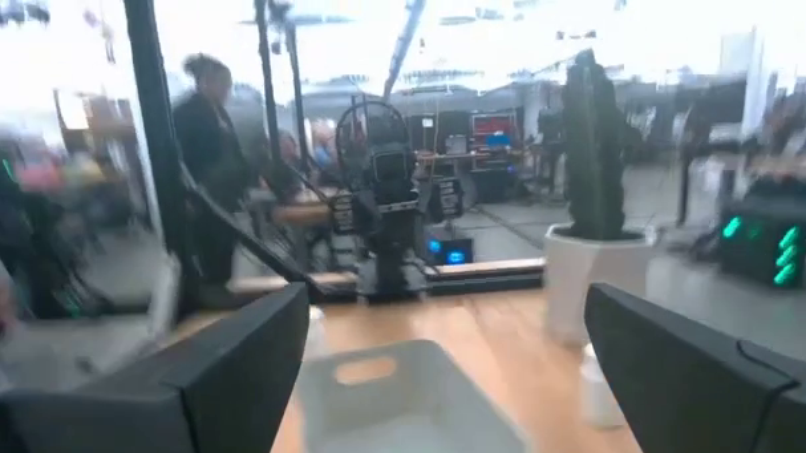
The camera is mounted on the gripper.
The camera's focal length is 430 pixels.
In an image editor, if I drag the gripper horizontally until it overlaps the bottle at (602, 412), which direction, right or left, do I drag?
right
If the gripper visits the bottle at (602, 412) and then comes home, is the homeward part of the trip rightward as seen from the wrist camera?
no
